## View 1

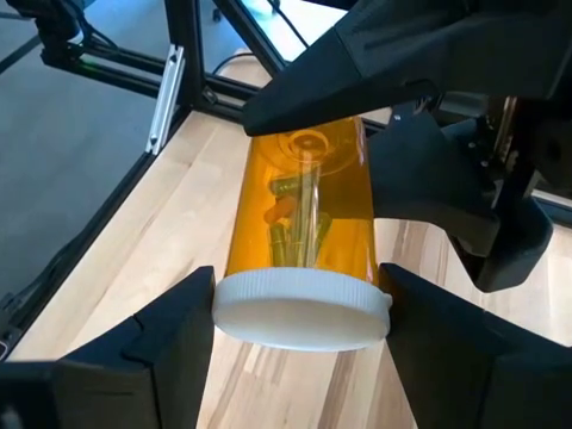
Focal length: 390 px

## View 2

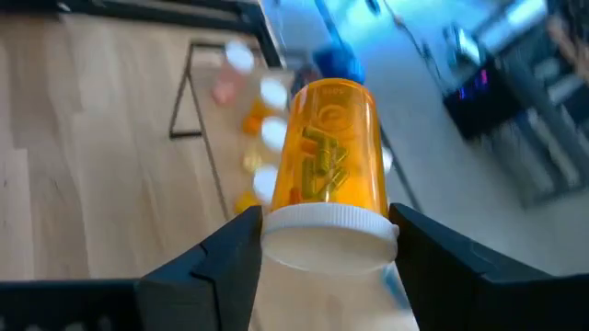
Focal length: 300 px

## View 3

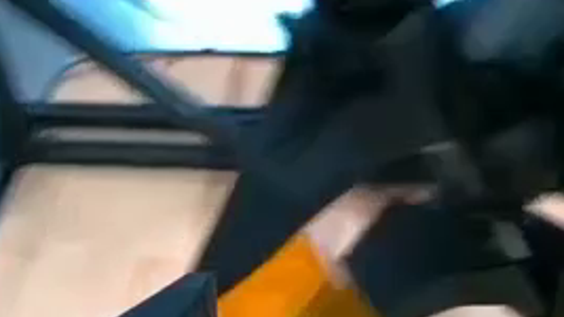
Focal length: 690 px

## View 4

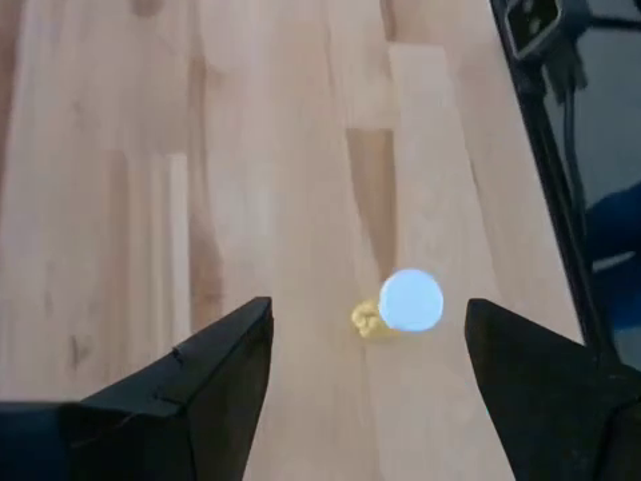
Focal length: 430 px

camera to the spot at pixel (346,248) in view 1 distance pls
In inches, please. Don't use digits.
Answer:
four inches
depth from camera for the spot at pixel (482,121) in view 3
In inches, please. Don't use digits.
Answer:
seven inches
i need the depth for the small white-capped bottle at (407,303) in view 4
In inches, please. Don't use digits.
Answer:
seven inches
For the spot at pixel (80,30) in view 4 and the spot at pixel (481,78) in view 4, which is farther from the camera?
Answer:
the spot at pixel (481,78) in view 4
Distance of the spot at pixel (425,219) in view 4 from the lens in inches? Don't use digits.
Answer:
ten inches
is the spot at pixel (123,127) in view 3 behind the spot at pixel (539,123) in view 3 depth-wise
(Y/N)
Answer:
Y
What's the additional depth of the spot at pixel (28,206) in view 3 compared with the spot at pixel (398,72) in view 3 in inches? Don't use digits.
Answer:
eighteen inches
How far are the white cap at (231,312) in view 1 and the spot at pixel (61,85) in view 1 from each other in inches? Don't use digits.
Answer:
eighty-two inches
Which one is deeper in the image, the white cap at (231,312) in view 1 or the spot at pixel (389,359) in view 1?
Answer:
the spot at pixel (389,359) in view 1
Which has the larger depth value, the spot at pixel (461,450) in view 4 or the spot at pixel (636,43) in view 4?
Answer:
the spot at pixel (636,43) in view 4
